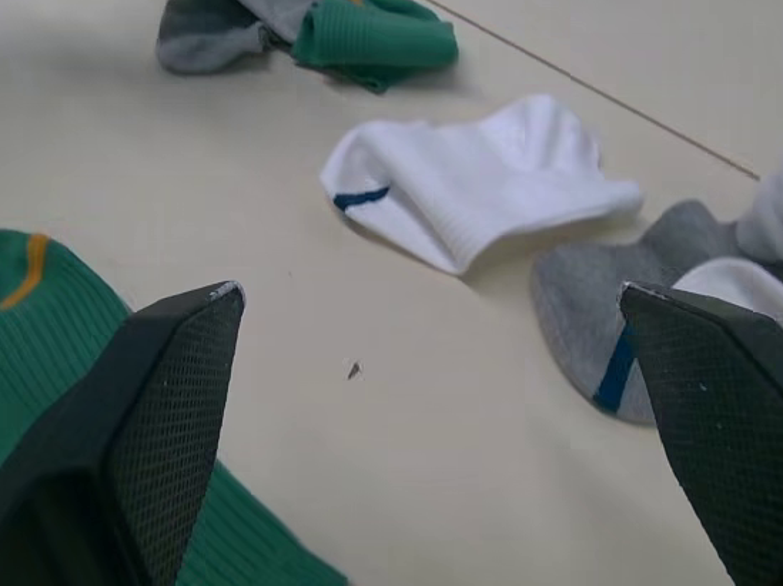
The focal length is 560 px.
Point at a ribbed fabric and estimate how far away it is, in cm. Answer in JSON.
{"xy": [370, 36], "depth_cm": 31.7}
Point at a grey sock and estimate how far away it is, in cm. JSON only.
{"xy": [221, 19], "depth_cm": 35.5}
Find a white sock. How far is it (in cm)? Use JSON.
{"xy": [447, 190], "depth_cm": 25.5}
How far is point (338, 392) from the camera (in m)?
0.197
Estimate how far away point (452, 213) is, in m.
0.245
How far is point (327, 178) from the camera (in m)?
0.263
